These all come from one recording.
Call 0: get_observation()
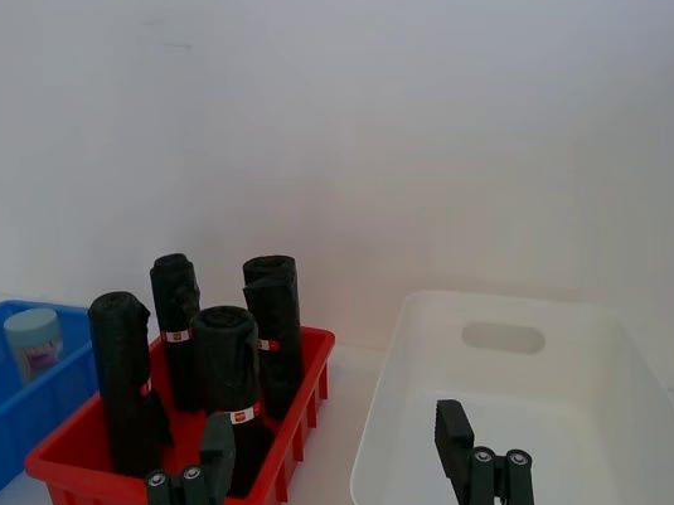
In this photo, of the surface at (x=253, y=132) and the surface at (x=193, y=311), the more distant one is the surface at (x=253, y=132).
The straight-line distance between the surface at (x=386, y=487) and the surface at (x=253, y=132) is 15.3 inches.
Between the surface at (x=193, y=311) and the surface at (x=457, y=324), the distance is 10.2 inches.
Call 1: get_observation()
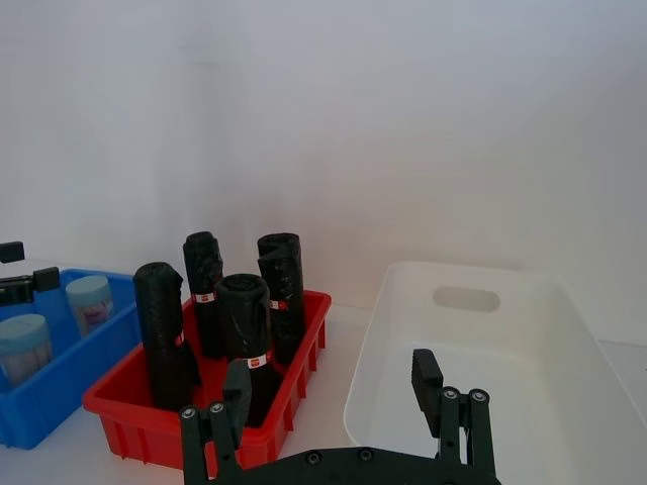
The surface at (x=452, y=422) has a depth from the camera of 5.0 inches.
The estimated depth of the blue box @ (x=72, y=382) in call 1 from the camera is 16.3 inches.
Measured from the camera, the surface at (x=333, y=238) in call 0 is 22.8 inches away.
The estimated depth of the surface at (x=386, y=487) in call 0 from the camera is 15.6 inches.
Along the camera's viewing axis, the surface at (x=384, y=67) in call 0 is 19.8 inches out.
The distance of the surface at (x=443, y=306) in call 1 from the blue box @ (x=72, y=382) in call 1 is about 16.9 inches.
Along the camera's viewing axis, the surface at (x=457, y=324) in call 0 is 19.6 inches out.
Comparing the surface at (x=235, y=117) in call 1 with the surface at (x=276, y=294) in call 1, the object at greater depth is the surface at (x=235, y=117) in call 1.
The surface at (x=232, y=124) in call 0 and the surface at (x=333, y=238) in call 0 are 6.8 inches apart.
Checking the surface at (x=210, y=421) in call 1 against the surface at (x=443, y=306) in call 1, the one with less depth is the surface at (x=210, y=421) in call 1.
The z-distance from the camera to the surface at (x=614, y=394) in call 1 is 11.8 inches.
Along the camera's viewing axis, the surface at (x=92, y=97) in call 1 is 24.0 inches out.
